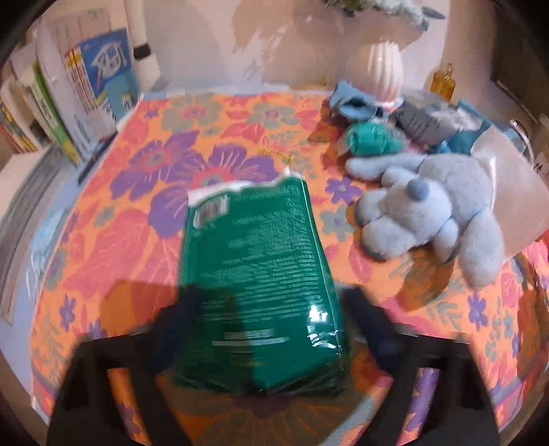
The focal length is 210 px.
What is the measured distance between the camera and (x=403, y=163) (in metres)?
0.15

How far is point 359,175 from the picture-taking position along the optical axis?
0.16 m

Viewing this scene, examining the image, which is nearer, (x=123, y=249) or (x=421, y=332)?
(x=421, y=332)

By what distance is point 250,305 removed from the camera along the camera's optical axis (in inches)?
3.82

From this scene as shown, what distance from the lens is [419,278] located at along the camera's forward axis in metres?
0.12

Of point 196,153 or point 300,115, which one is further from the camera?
point 300,115

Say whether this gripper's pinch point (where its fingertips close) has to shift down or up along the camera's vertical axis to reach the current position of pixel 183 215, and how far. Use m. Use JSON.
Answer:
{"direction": "up", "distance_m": 0.045}

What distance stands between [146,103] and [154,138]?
0.375 feet

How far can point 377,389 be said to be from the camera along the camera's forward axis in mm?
81

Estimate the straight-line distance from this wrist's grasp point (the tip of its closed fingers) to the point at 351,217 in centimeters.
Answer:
7.5

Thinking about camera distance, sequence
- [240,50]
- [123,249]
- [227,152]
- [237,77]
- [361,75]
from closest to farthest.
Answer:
[123,249] < [227,152] < [361,75] < [240,50] < [237,77]

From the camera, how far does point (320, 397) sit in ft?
0.27

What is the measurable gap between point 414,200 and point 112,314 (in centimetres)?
21.4

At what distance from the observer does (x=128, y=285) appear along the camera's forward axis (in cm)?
12.0

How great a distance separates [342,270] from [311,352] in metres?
0.06

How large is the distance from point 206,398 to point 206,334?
0.04 metres

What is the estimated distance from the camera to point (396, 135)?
0.509ft

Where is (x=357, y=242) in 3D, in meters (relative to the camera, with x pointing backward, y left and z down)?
(-0.135, -0.058, 0.009)

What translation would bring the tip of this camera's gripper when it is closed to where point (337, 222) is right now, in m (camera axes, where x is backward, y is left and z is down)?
(-0.014, -0.047, -0.040)

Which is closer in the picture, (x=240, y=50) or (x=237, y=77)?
(x=240, y=50)

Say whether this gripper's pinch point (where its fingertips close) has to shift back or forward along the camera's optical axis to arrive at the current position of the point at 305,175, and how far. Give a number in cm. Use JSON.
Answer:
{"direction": "forward", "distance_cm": 4.1}

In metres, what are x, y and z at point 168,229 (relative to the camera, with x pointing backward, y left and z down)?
(-0.145, 0.078, 0.000)

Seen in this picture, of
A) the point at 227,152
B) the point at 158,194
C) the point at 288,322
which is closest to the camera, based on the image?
the point at 288,322

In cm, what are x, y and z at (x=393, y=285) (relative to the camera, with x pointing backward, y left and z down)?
(-11.5, -7.8, 3.7)

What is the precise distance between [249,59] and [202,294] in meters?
0.42

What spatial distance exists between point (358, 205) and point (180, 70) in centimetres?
42.8

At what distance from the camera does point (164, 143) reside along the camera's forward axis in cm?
21.5
